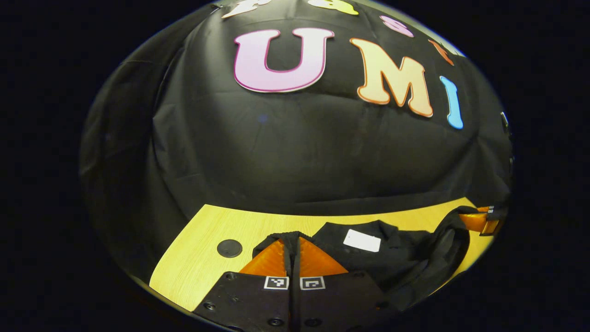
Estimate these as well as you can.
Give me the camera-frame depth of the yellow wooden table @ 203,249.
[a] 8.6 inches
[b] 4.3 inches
[a] 8.6 inches
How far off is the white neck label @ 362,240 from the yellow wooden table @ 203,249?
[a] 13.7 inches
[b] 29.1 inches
[a] 13.7 inches
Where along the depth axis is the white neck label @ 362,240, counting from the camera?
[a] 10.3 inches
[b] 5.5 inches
[a] 10.3 inches
